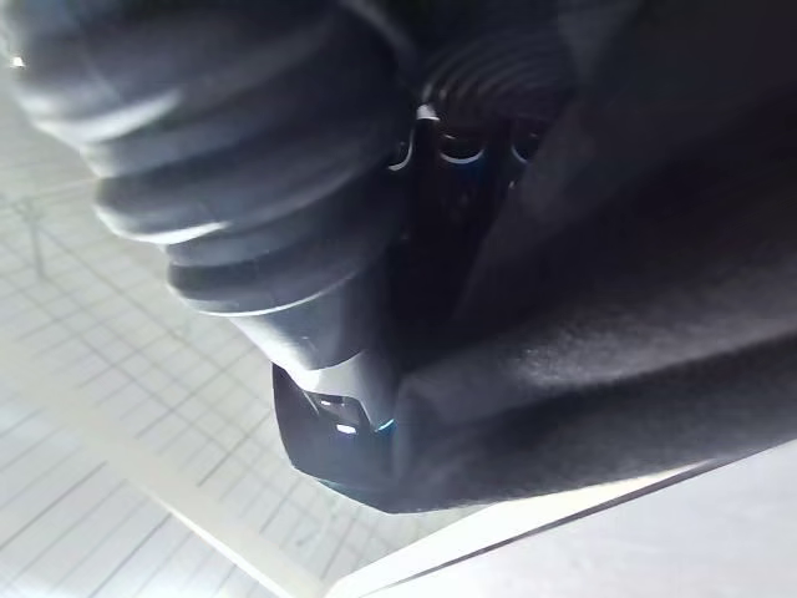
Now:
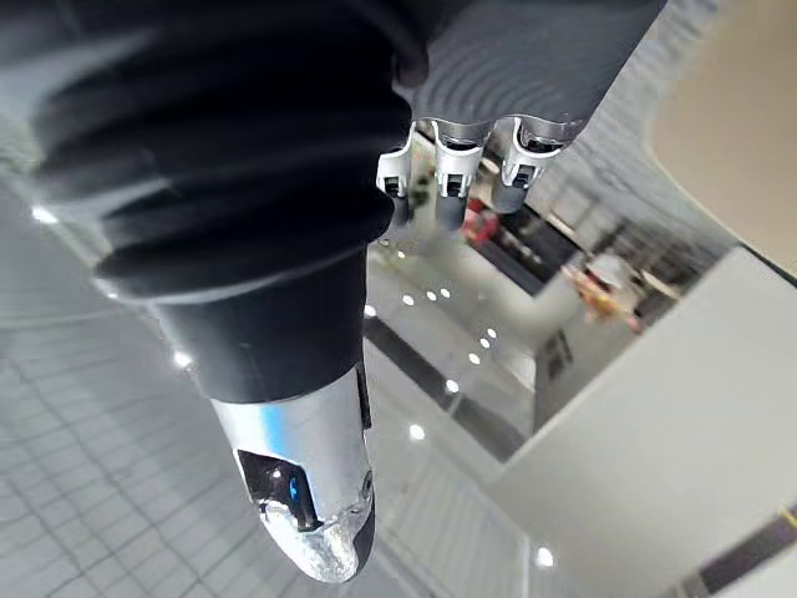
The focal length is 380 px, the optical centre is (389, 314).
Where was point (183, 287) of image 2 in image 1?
on the gripper
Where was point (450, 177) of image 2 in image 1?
moved
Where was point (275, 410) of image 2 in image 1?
moved
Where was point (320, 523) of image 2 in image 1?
moved
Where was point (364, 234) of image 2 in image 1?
on the gripper
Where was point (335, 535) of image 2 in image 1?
moved
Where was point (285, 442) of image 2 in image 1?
moved
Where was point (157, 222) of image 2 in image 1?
on the gripper
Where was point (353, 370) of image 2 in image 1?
on the gripper
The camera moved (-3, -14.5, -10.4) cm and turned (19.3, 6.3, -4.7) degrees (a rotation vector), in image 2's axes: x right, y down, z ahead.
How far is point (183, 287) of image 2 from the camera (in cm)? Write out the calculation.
Match in image 1: it moves with the camera, so can't triangulate
Depth by eye: about 5.2 cm
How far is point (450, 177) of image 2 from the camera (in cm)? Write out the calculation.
Match in image 1: it moved, so can't triangulate
Depth by eye: about 15.3 cm
